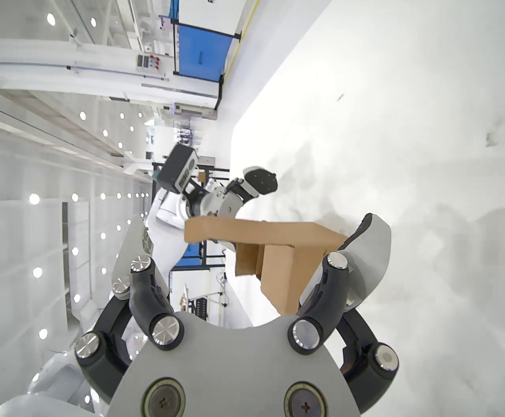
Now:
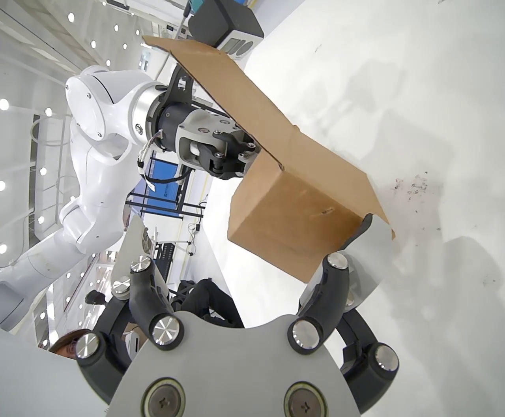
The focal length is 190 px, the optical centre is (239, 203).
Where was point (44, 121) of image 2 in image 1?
[72, 205]
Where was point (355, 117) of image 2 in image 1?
[308, 183]
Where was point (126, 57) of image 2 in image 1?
[134, 137]
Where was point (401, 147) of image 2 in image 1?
[336, 206]
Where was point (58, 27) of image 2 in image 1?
[73, 126]
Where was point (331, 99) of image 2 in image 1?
[292, 169]
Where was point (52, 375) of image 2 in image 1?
out of view
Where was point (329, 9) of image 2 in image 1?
[277, 101]
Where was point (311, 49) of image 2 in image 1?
[272, 130]
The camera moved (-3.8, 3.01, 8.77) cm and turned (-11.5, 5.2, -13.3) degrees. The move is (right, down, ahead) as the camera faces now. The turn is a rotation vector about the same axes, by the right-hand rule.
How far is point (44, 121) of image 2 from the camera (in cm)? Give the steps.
Same point in image 1: (72, 205)
Lens distortion: too large to triangulate
Depth by eye ~ 360.9 cm
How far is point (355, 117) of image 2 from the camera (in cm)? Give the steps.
Same point in image 1: (308, 183)
Lens distortion: too large to triangulate
Depth by eye ~ 19.7 cm
